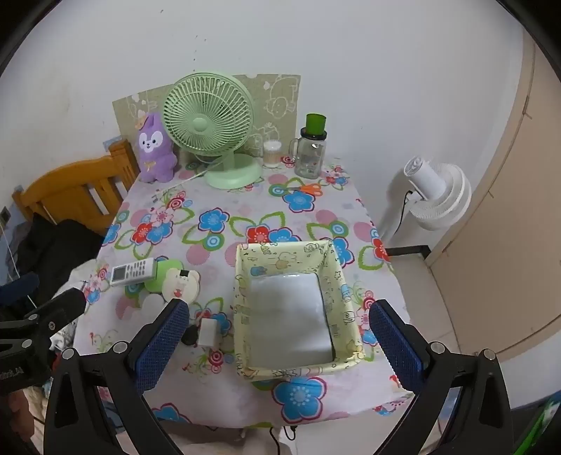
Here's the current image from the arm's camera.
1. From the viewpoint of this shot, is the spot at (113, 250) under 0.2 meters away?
no
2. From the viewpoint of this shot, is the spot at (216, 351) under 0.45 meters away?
yes
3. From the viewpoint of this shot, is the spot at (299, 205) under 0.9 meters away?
yes
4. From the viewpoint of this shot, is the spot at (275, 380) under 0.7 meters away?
yes
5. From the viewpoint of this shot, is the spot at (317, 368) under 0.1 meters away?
no
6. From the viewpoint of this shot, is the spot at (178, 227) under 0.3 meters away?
no
